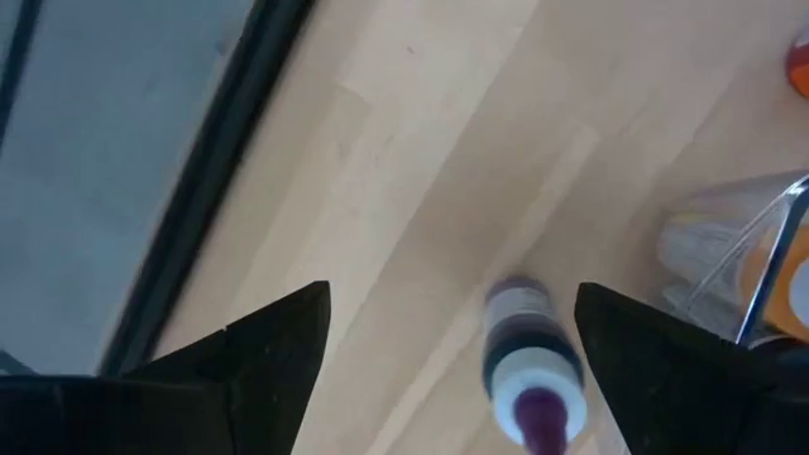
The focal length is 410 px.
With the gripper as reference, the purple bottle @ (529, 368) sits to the right.
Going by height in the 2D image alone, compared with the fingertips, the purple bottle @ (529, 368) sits lower.
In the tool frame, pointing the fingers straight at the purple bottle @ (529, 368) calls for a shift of 27 mm to the right and 28 mm down.
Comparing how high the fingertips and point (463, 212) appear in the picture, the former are lower.
